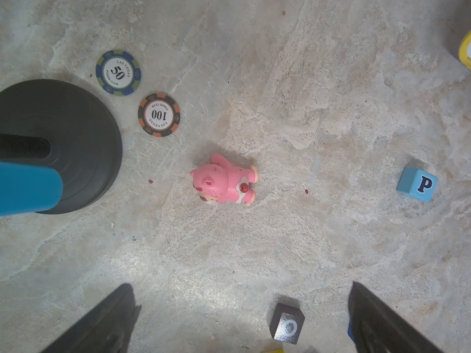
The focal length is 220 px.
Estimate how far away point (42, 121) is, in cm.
18.9
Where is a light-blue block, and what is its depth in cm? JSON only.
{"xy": [417, 183], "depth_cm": 24.3}
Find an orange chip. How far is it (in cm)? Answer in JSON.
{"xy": [159, 115], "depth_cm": 21.6}
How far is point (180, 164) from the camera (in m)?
0.22
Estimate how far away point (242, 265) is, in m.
0.24
